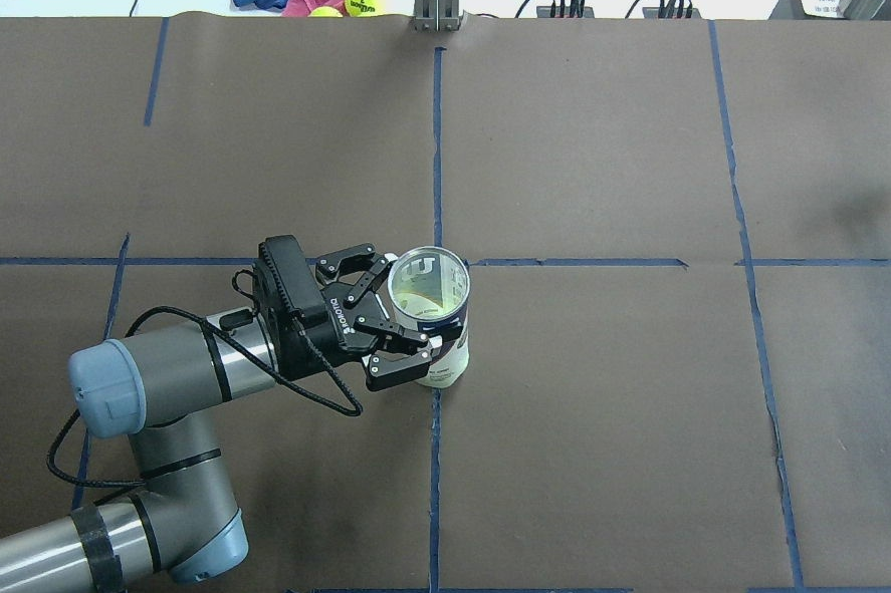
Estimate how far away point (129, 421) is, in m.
0.555
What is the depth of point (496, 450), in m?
0.811
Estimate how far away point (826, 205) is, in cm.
93.3
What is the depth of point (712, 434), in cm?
82.2
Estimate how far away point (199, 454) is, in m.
0.653
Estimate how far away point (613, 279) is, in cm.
89.2
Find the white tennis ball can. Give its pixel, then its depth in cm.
(430, 286), 74.0 cm
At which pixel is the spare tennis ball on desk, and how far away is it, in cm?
(361, 0), 112.3 cm
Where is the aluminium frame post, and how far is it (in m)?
(436, 7), 0.990 m
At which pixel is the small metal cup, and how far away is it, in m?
(856, 1), 1.077 m
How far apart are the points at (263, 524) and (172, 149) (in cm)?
52.4
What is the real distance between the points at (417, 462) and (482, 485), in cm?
7.9
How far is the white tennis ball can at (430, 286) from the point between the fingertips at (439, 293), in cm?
5.6
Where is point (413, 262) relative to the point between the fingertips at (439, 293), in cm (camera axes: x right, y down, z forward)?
-2.6, -3.1, 0.7
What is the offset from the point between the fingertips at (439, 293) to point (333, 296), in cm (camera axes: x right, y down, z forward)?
-9.6, 0.6, -3.8
